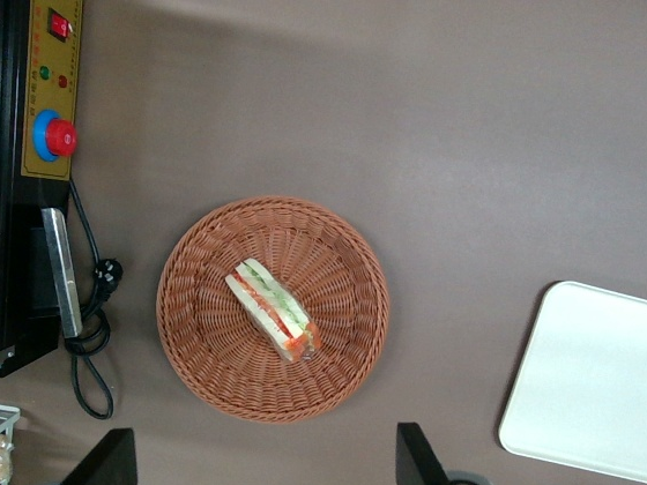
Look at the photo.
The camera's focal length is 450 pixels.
[request] Estimate the reddish-brown wicker basket's real width, not how big it looks in the image.
[reply] 29.3 cm
[request] Could you check which is nearer to the camera, the cream tray or the sandwich?
[reply] the sandwich
[request] What distance separates the reddish-brown wicker basket from the camera?
[reply] 60.0 cm
